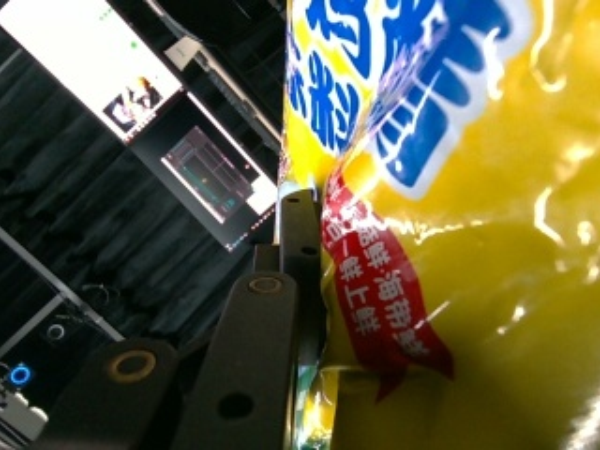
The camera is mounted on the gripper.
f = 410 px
how far between the spot at (64, 195) and the spot at (62, 139)
(in feet) Roughly is fine.
about 1 foot

how far between the spot at (77, 111) and the spot at (242, 291)
(in feet) Roughly is fine.
about 8 feet

how far between the spot at (60, 83) and the spot at (254, 330)
(in feet) Roughly is fine.
about 6 feet

I need to know if the spot at (62, 139) is closer than 20 feet to the camera. Reply YES or NO.
YES

For this photo, is the spot at (254, 330) or the spot at (192, 259) closer to the camera?
the spot at (254, 330)

Which one is more in the foreground, the spot at (242, 291) or the spot at (60, 83)?
the spot at (242, 291)

How far back from the lens is the spot at (77, 111) (feet)? Roughly is fine.
about 7 feet

is the camera less than 3 feet away from the spot at (64, 195)
Reply YES or NO.
NO

